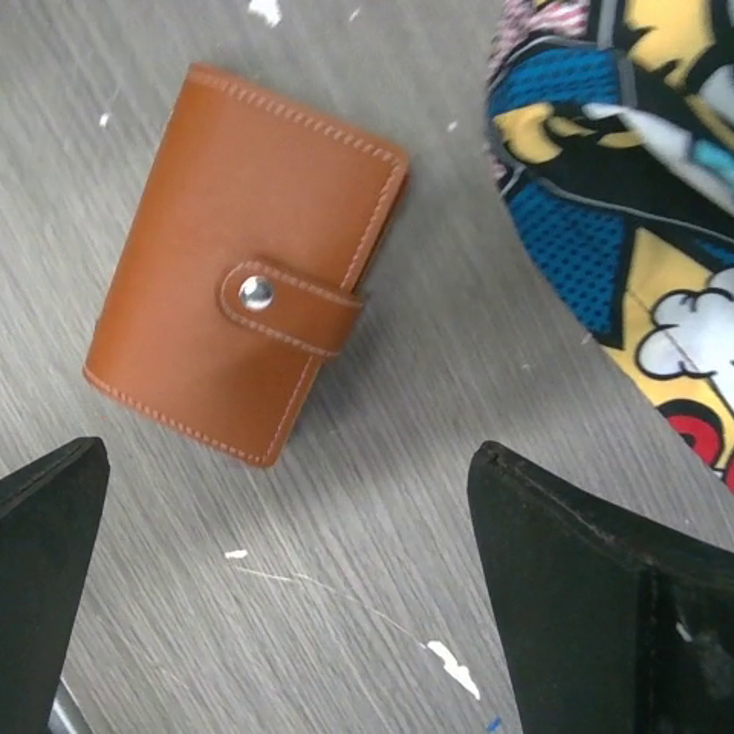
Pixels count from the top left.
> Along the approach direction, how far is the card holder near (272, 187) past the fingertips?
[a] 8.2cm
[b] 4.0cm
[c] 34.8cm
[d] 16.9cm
[a] 8.2cm
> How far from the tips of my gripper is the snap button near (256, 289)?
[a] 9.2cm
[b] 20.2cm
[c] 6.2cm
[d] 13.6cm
[c] 6.2cm
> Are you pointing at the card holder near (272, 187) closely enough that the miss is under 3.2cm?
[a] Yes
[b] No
[a] Yes
